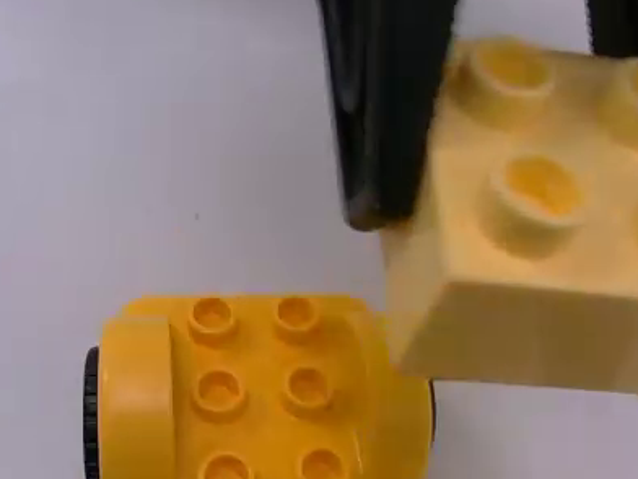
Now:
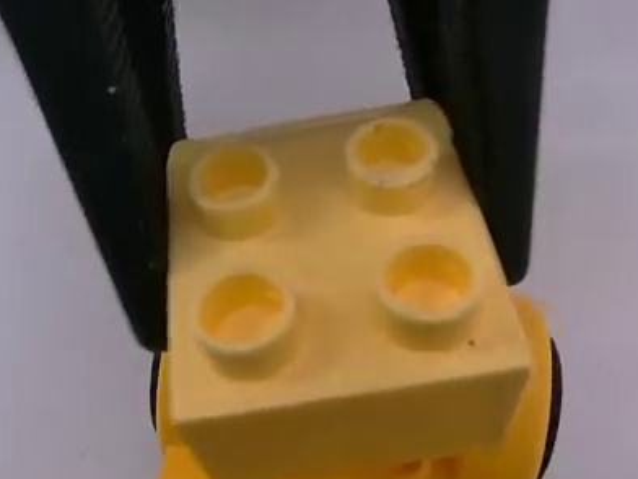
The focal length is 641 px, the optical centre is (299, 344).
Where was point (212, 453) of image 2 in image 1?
moved
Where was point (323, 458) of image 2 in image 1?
moved
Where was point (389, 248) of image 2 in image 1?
moved
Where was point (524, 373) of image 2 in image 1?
moved
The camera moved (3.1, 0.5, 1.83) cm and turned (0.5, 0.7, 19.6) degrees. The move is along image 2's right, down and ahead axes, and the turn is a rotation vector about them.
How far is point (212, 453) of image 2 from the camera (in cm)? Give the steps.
In image 1: it moved, so can't triangulate
Depth by eye ≈ 6.3 cm
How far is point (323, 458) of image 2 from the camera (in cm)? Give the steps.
In image 1: it moved, so can't triangulate
Depth by eye ≈ 6.6 cm
